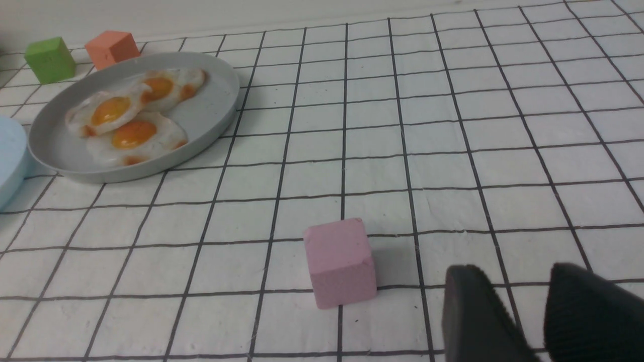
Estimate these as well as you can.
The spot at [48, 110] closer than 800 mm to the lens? yes
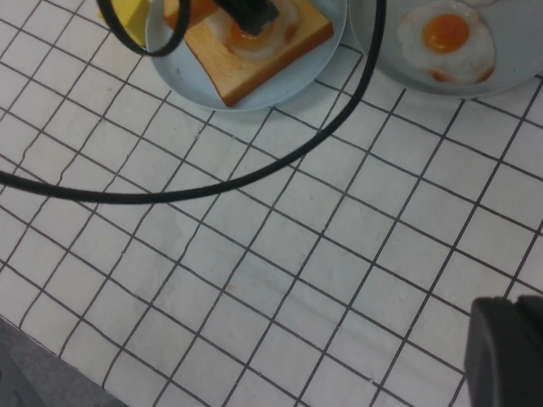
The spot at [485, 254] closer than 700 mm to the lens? yes
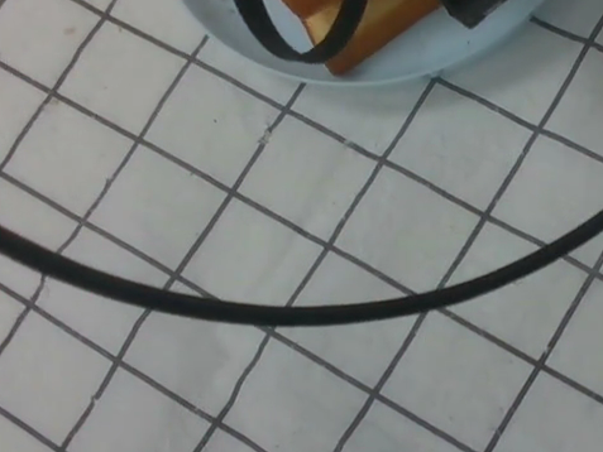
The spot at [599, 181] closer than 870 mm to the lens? yes
